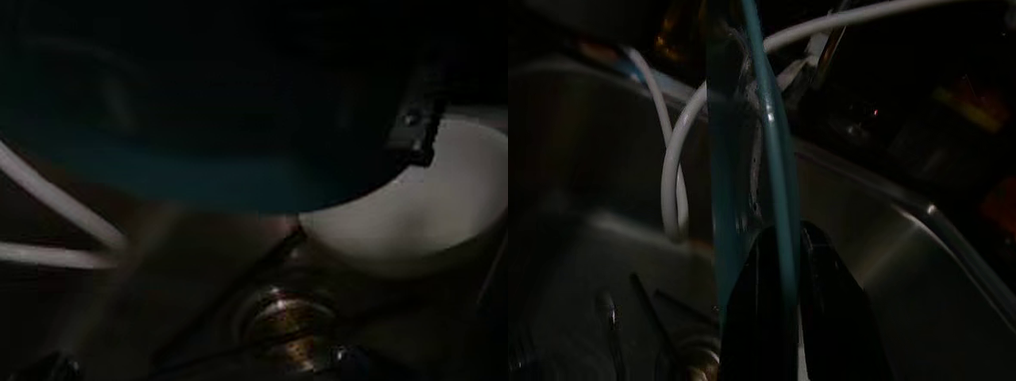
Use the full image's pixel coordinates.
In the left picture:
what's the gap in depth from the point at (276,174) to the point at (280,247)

28.6 cm

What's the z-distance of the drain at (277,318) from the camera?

52.0 cm

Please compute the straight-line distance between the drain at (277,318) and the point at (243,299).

3.1 cm

